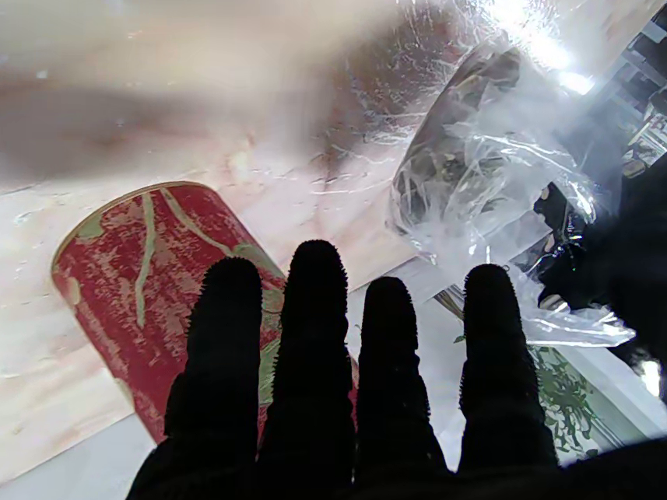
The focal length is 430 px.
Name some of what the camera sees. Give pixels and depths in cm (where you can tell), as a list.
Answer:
- bag [477, 168]
- box [142, 270]: 21.3 cm

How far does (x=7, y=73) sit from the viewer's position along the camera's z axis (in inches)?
5.84

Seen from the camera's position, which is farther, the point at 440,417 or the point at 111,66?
the point at 440,417

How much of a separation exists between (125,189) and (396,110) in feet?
0.73

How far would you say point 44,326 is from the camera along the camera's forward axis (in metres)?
0.26

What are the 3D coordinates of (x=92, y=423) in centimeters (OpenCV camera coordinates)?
(-21.1, 15.3, 39.4)

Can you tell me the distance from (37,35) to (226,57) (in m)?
0.07

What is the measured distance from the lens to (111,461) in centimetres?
44.7

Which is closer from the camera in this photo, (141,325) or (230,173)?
(141,325)

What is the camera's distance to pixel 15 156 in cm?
17.2

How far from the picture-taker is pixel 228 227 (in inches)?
9.59

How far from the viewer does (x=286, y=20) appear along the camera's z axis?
0.20 meters

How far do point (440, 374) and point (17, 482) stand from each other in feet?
1.73

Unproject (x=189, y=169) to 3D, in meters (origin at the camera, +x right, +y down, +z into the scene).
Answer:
(-0.079, -0.045, 0.242)

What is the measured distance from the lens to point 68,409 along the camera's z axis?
34.6cm

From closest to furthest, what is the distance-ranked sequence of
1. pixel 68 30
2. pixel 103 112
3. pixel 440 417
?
pixel 68 30
pixel 103 112
pixel 440 417

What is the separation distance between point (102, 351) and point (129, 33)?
0.14 metres

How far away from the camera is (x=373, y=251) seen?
0.63 meters
